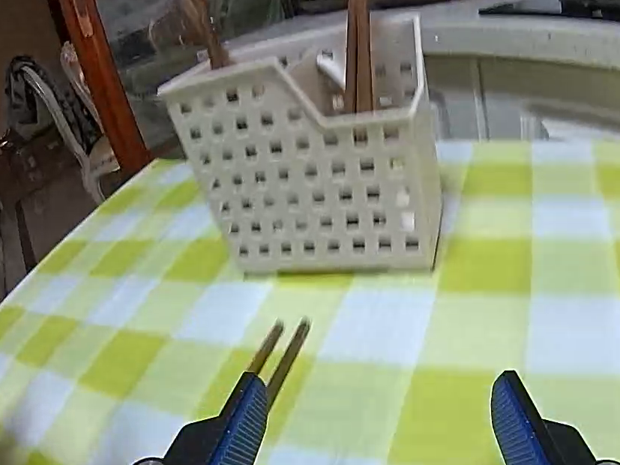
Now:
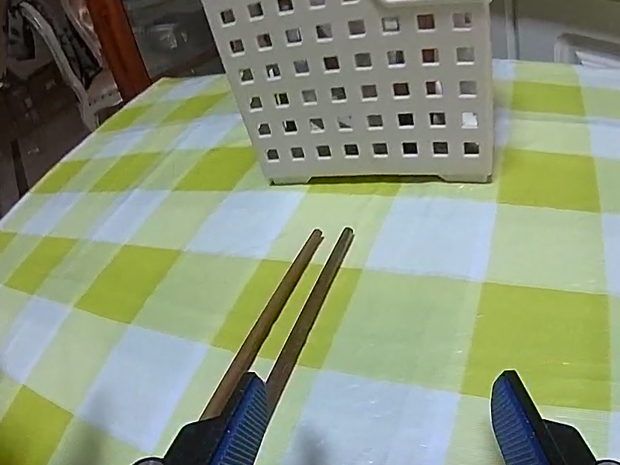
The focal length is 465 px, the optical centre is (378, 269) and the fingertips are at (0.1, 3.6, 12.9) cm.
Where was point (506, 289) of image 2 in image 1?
[438, 374]
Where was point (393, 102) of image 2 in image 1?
[340, 207]
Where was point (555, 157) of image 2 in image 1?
[496, 242]
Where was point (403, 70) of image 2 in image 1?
[345, 180]
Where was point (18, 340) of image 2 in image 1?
[30, 409]
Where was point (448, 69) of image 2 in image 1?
[384, 177]
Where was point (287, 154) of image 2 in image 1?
[255, 250]
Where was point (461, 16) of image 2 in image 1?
[391, 131]
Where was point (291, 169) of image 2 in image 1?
[260, 264]
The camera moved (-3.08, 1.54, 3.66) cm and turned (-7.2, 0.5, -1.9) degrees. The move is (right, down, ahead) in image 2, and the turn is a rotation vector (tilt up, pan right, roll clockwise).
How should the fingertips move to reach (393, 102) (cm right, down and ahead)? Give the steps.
In image 1: (340, 207)
Lens distortion: small
Without the rotation = (340, 207) rotated by (7.2, -0.5, 1.9) degrees = (338, 145)
Disparity in x = 338 - 393 = -55 px
Pixels from centre = 338 - 378 = -40 px
Depth = (focal length · move right - pixels from centre · move ahead) / disparity = (465 · (-3.08) - (-40) · 3.66) / (-55) = (-1432.2 - (-146.4)) / (-55) = -1285.8 / (-55) = 23.4 cm
Right of the camera ≈ 0.8 cm
Down from the camera ≈ -8.8 cm
Offset = (right, down, depth) - fingertips = (0.8, -8.8, 23.4) - (0.1, 3.6, 12.9) = (0.7, -12.4, 10.5) cm
Is that point where the fingertips would close? no
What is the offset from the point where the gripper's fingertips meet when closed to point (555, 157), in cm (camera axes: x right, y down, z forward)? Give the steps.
In image 1: (496, 242)
Lens distortion: too large to triangulate
Depth ≈ 26.6 cm
Right of the camera ≈ 10.9 cm
Down from the camera ≈ -6.9 cm
Offset = (right, down, depth) - fingertips = (10.9, -6.9, 26.6) - (0.1, 3.6, 12.9) = (10.8, -10.5, 13.7) cm
Is that point where the fingertips would close? no
